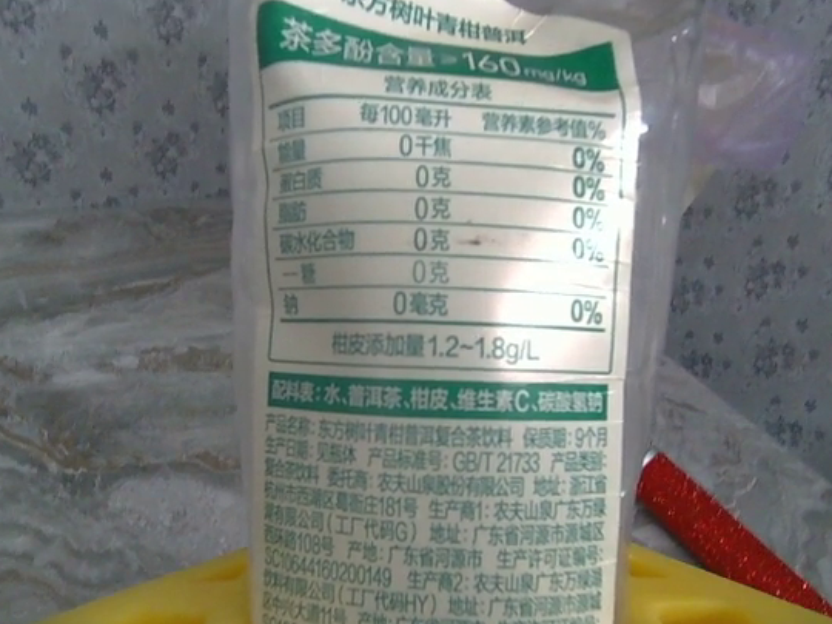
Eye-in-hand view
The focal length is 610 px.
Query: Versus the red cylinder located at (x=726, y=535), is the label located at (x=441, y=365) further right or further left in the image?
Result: left
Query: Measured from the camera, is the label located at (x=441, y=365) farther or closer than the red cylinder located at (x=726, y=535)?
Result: closer
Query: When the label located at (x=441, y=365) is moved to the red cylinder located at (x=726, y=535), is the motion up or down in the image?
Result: down
